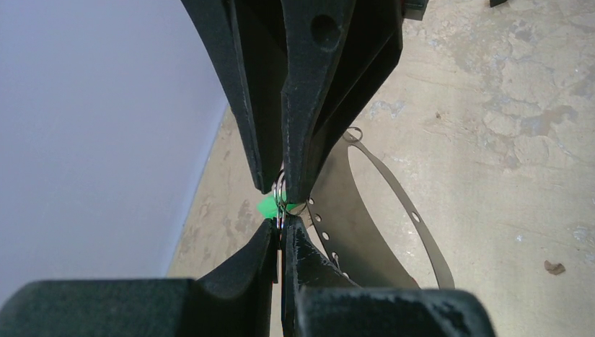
From where the picture was taken, the spot at (305,171) is about 0.12 m away.
The depth of the spot at (320,261) is 0.09 m.
The spot at (196,43) sits 0.75 m from the camera.
